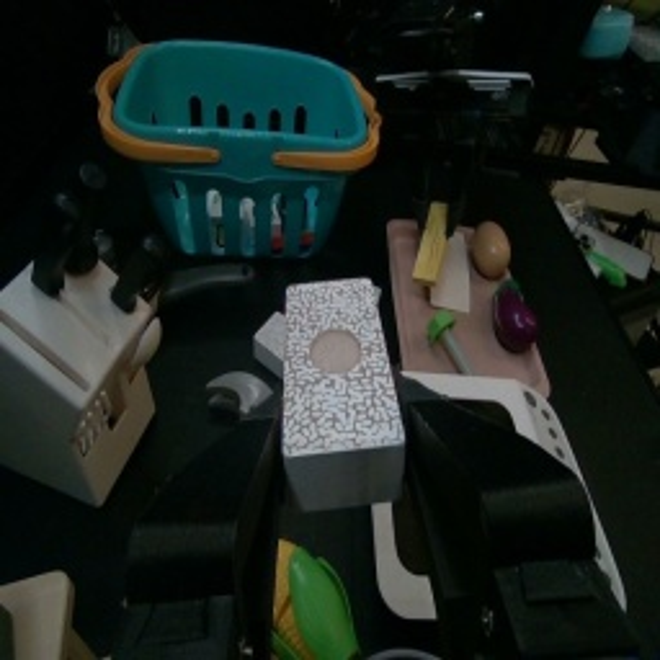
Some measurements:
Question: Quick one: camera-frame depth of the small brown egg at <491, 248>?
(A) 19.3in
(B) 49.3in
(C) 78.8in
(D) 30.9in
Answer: (A)

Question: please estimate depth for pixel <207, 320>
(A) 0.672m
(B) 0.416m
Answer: (B)

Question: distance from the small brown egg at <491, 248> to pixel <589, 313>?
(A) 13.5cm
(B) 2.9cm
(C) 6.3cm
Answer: (A)

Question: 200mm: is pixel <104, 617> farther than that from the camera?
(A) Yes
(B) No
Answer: (A)

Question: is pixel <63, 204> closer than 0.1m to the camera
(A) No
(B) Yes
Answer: (A)

